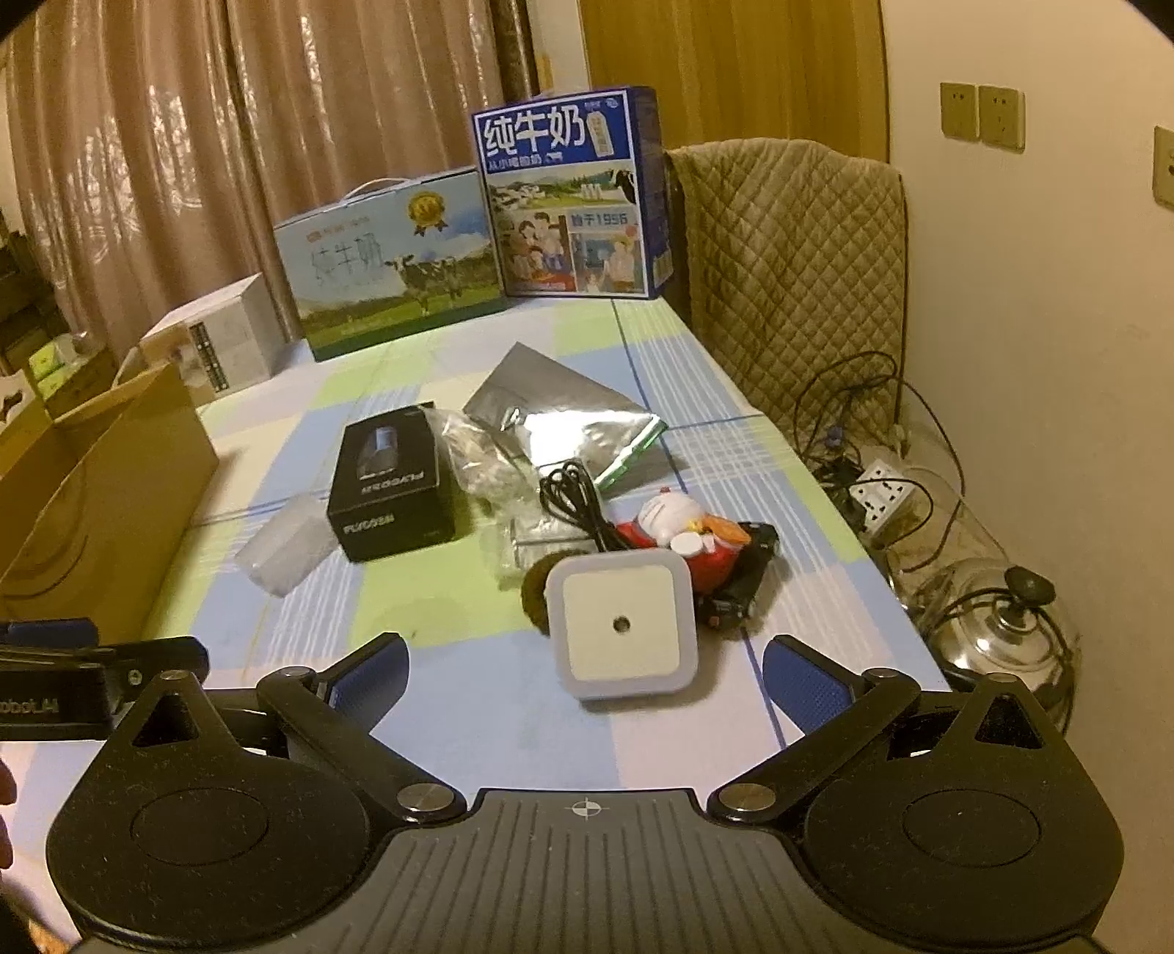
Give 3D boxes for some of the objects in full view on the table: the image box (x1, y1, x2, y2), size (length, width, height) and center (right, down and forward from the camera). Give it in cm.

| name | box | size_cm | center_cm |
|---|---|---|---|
| white square box | [545, 548, 698, 699] | [6.3, 4.6, 5.7] | [1.7, 7.3, 24.2] |

